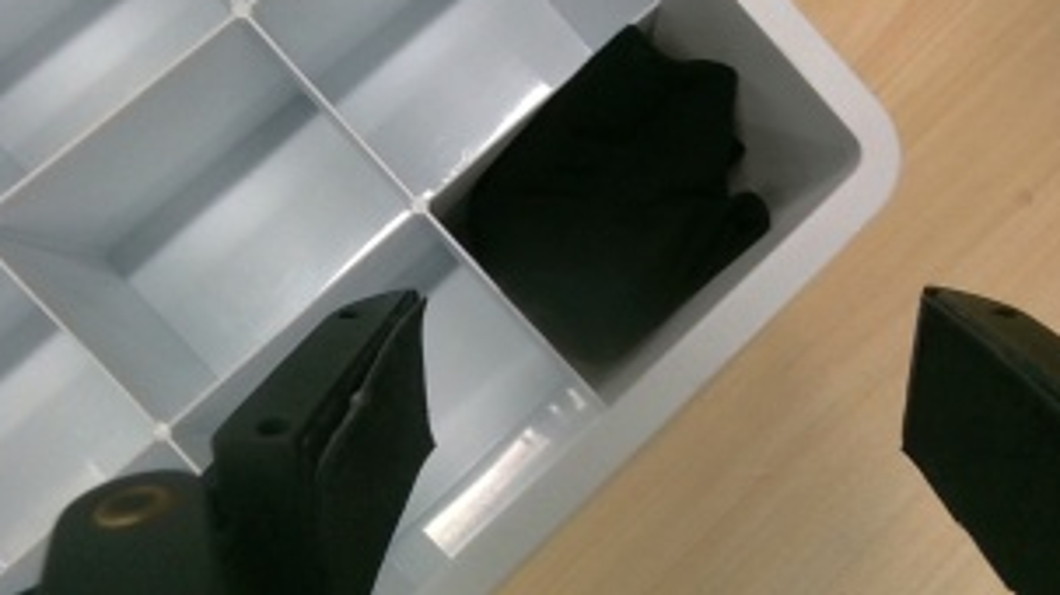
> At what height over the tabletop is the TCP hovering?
11.4cm.
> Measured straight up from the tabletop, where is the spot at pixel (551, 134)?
4.9cm.
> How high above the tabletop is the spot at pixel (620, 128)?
5.1cm.
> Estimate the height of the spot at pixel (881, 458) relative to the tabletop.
0.0cm.
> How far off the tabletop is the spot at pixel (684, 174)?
5.2cm.
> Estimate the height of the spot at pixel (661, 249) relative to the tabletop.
4.7cm.
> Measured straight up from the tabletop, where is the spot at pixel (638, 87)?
5.5cm.
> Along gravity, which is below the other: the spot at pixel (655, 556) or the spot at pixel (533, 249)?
The spot at pixel (655, 556).
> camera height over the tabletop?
22.4cm.
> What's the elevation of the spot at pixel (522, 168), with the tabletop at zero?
4.4cm.
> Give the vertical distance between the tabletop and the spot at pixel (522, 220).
3.9cm.
